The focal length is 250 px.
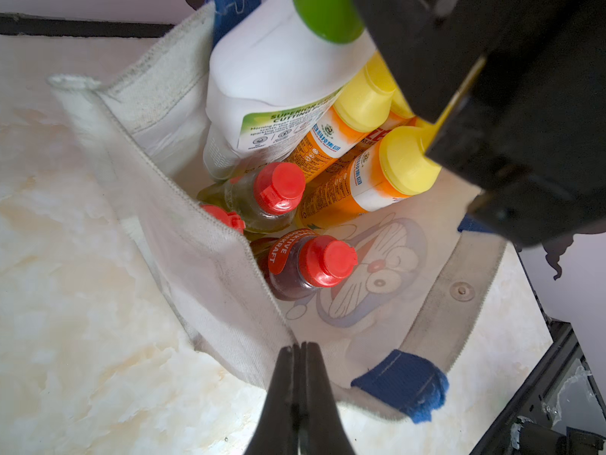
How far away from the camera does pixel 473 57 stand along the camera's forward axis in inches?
2.44

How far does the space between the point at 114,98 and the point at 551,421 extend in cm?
79.5

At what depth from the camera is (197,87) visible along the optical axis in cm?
11.6

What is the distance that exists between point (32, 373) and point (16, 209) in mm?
145

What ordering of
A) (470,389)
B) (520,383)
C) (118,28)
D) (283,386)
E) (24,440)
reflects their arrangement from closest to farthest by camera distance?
(283,386) < (24,440) < (118,28) < (470,389) < (520,383)

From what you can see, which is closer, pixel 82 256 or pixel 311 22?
pixel 311 22

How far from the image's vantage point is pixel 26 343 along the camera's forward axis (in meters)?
0.228

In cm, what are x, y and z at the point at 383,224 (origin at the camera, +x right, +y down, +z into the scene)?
(7.2, -0.3, 23.3)

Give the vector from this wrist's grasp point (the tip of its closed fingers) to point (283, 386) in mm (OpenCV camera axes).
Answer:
(-3, -4, -22)

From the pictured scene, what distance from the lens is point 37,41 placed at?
0.273m

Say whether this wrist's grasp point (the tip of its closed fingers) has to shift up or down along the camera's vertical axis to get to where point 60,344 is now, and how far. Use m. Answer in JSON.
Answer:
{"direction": "down", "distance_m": 0.057}

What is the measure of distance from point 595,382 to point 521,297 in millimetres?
278

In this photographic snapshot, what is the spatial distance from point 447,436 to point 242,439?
33.0cm

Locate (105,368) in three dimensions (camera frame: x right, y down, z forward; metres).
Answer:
(-0.195, 0.130, 0.250)

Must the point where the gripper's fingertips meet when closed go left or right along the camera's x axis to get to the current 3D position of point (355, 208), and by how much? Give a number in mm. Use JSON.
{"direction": "right", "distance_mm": 56}

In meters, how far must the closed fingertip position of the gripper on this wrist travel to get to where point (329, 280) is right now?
0.065

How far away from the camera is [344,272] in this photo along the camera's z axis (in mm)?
154

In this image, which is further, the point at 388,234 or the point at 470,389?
the point at 470,389

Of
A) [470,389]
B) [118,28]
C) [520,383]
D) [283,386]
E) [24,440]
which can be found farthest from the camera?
[520,383]

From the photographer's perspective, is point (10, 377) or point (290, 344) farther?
point (10, 377)

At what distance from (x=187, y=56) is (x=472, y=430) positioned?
0.605 m

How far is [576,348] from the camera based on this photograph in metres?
0.618

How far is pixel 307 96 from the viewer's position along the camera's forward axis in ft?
0.377

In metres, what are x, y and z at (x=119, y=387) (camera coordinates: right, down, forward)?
(-0.182, 0.149, 0.252)

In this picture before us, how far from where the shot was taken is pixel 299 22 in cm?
8.7

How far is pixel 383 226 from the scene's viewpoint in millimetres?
230

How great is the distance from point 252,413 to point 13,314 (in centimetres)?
25.3
